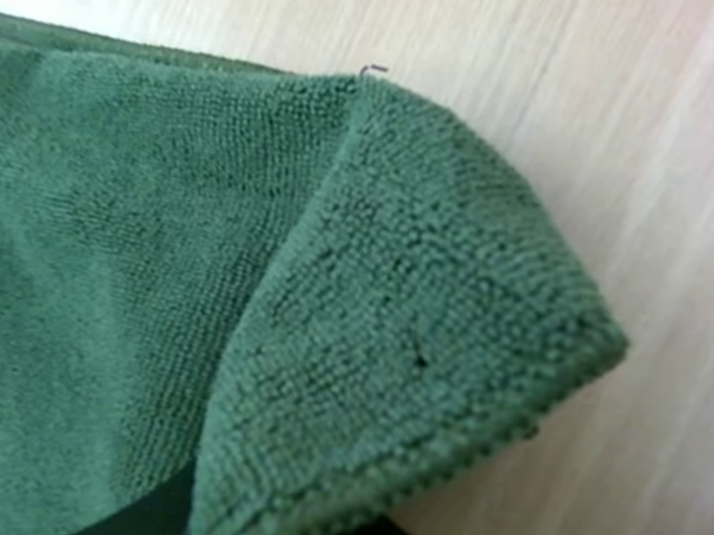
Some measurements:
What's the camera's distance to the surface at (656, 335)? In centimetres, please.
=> 10.4 cm
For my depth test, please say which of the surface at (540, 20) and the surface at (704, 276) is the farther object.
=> the surface at (540, 20)
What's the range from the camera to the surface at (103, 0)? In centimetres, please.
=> 19.0 cm
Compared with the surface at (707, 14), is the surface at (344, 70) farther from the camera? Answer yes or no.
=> yes
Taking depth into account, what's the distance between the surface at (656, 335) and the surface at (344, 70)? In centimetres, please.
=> 9.6 cm
